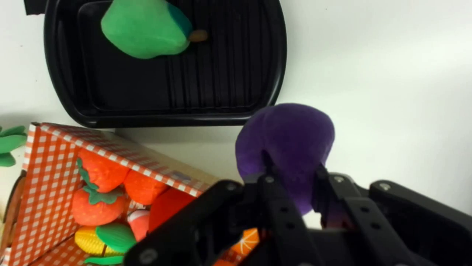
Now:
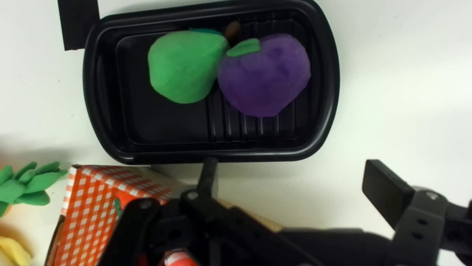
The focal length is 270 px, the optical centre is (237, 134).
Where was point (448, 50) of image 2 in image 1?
[387, 25]
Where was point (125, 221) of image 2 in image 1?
on the gripper
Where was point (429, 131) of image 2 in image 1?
[368, 100]
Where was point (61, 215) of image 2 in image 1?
[22, 171]
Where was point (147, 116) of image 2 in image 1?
[110, 82]
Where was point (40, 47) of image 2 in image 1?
[1, 11]
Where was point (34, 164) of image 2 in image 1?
[1, 128]
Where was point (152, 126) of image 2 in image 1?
[115, 92]
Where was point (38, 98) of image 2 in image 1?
[1, 63]
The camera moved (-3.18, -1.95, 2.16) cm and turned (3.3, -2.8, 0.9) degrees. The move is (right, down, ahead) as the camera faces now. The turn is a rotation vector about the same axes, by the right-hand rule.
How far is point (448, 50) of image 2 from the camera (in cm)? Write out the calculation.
Same point in image 1: (387, 25)
Lens distortion: small
Without the rotation = (387, 25) rotated by (-3.3, 2.8, -0.9) degrees = (400, 37)
Parallax in x = 400 - 448 = -48 px
Pixels from centre = 400 - 237 = 163 px
Depth = (focal length × move right - pixels from centre × move ahead) / parallax = (270 × (-3.18) - 163 × 2.16) / (-48) = (-858.6 - 352.08) / (-48) = -1210.68 / (-48) = 25.2 cm
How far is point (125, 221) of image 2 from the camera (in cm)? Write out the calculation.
Same point in image 1: it moves with the camera, so can't triangulate
Depth by eye ≈ 9.8 cm
